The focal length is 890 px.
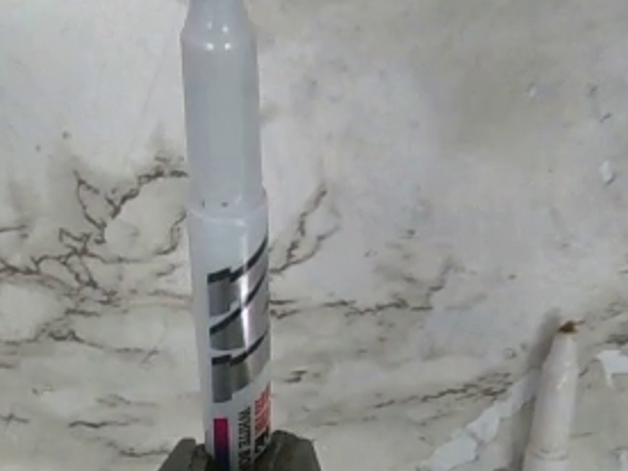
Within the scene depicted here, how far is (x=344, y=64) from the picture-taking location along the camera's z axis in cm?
18.6

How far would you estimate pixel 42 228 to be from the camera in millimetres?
193

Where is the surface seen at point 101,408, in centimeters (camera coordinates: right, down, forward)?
(-4.9, 4.0, 20.3)

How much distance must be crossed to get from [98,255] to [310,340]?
50 millimetres

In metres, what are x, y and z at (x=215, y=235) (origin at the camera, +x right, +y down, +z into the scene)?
(-0.012, 0.000, 0.106)

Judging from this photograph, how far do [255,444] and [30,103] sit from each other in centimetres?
9.7

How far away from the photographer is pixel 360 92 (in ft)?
0.613

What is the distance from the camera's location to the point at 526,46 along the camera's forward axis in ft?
0.608

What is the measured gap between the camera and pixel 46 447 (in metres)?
0.205

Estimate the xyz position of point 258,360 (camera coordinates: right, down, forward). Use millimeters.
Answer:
(-7, 17, 118)

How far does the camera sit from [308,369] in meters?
0.201

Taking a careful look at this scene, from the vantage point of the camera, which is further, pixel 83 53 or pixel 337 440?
pixel 337 440

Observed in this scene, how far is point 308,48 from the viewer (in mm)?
185

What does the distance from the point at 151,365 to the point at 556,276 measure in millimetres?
92

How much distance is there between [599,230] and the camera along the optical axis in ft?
0.637

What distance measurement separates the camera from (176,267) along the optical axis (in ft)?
0.640

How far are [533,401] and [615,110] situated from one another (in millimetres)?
66

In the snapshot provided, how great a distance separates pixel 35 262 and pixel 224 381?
0.307 ft

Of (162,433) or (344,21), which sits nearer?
(344,21)

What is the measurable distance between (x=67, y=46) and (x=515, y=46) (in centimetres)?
9.0

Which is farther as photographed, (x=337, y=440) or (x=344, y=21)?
(x=337, y=440)
